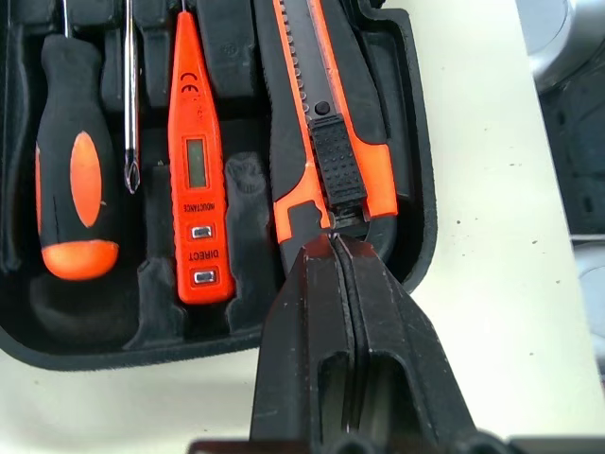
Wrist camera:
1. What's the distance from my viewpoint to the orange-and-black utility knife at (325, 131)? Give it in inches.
4.6 inches.
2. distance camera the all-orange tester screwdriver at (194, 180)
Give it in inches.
4.7 inches.
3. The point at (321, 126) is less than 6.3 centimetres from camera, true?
No.
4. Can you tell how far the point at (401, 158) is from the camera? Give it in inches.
4.9 inches.
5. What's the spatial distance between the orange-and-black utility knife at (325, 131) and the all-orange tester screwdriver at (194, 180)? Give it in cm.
4.4 centimetres.
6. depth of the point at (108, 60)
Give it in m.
0.131 metres.
